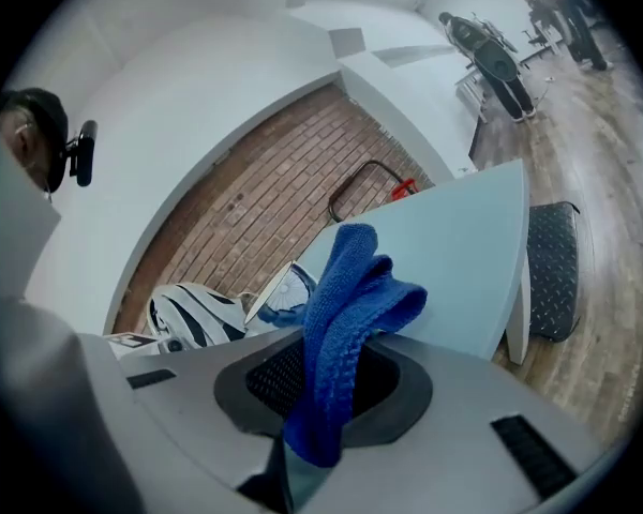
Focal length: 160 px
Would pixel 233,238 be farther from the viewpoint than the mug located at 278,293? Yes
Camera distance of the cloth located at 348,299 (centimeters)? 9.5 cm
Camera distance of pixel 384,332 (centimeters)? 9.1 cm
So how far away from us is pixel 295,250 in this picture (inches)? 33.5 in
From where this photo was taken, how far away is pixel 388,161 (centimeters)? 97.6 cm
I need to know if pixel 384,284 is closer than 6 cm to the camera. No
